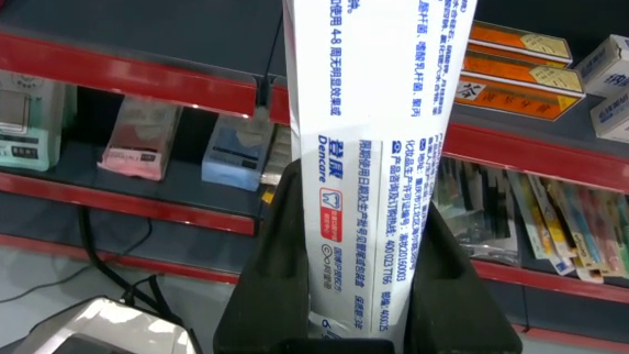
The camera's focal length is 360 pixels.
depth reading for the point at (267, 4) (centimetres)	42.2
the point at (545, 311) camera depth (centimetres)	110.5
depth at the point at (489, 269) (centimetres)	74.9
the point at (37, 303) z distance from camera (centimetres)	104.6
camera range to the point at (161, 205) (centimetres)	72.8
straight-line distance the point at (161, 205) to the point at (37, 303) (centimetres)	67.4
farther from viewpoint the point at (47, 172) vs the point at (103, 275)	point at (103, 275)
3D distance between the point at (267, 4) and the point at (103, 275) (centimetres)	102.3
